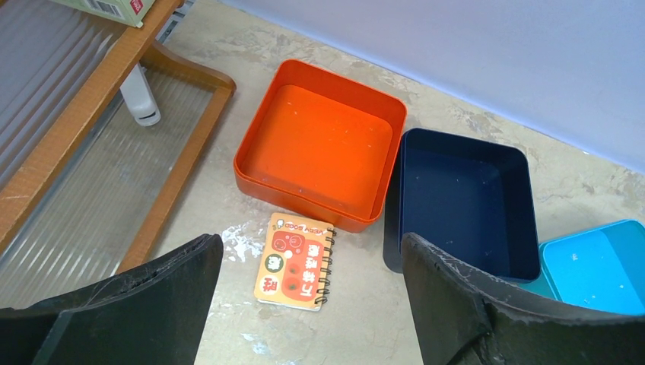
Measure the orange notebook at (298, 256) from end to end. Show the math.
Real span ≈ 10.5 cm
Edge pixels: (288, 305), (306, 218)
Span in pixels = sqrt((306 - 288)^2 + (305 - 218)^2) = 89 px
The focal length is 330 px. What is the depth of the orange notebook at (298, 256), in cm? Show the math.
Depth = focal length * real span / span in pixels = 330 * 10.5 / 89 = 38.9 cm
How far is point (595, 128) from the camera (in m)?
0.523
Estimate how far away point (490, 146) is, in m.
0.455
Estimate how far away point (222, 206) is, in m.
0.411
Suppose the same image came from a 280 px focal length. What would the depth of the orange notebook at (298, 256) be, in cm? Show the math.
Depth = focal length * real span / span in pixels = 280 * 10.5 / 89 = 33.0 cm
